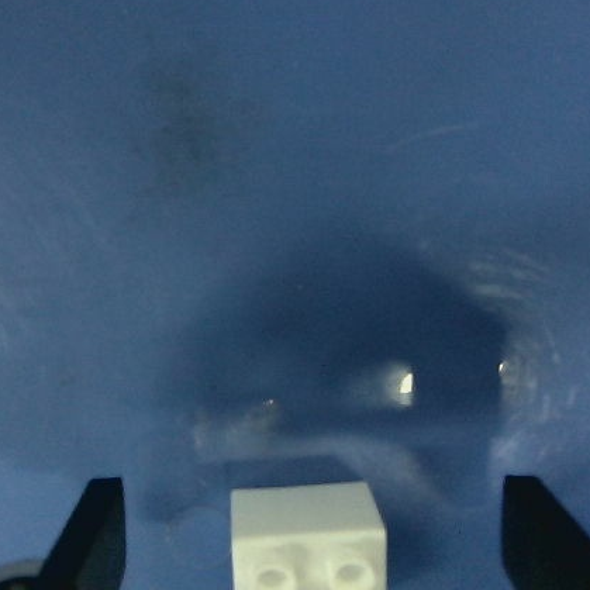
whats the distance gripper tips -> the block located at (x=316, y=537)
Answer:
2.2 centimetres
